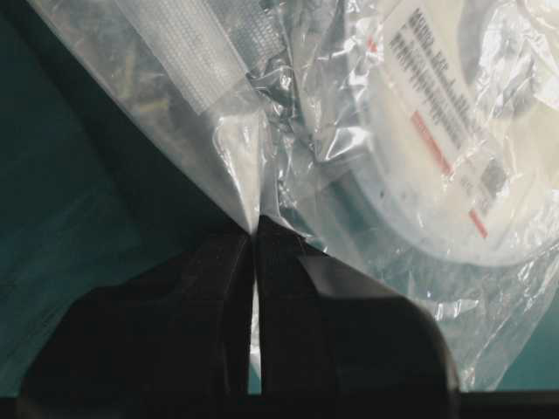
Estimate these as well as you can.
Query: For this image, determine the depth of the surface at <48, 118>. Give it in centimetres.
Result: 14.0 cm
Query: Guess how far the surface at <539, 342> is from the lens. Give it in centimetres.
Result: 25.8 cm
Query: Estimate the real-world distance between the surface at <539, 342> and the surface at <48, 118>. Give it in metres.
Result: 0.233 m
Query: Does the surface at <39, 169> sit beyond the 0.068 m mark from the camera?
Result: Yes
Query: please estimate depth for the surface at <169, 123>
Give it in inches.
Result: 6.5 in
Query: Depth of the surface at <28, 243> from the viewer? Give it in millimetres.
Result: 141 mm
